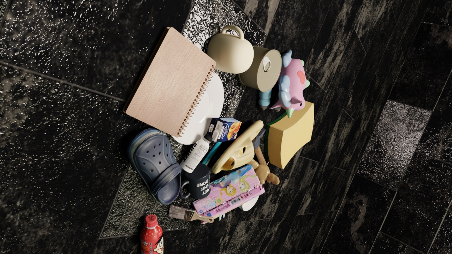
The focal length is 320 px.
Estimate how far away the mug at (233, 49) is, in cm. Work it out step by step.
Opposite edges: (230, 24), (230, 73)
Real span parallel to the image plane ≈ 12.4 cm
Span in the image = 73 − 24 = 49 px
Depth = focal length × real span / span in the image = 320 × 12.4 / 49 = 81.0 cm
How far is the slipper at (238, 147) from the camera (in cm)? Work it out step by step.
Opposite edges: (212, 172), (263, 122)
Real span parallel to the image plane ≈ 23.0 cm
Span in the image = √((263 − 212)² + (172 − 122)²) = 71 px
Depth = focal length × real span / span in the image = 320 × 23.0 / 71 = 103.7 cm
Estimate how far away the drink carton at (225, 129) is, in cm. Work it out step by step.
Opposite edges: (207, 130), (239, 129)
Real span parallel to the image plane ≈ 9.3 cm
Span in the image = √((239 − 207)² + (130 − 129)²) = 32 px
Depth = focal length × real span / span in the image = 320 × 9.3 / 32 = 93.0 cm
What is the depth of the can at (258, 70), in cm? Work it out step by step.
Opposite edges: (275, 49), (255, 89)
Real span parallel to the image plane ≈ 13.4 cm
Span in the image = √((275 − 255)² + (89 − 49)²) = 45 px
Depth = focal length × real span / span in the image = 320 × 13.4 / 45 = 95.3 cm
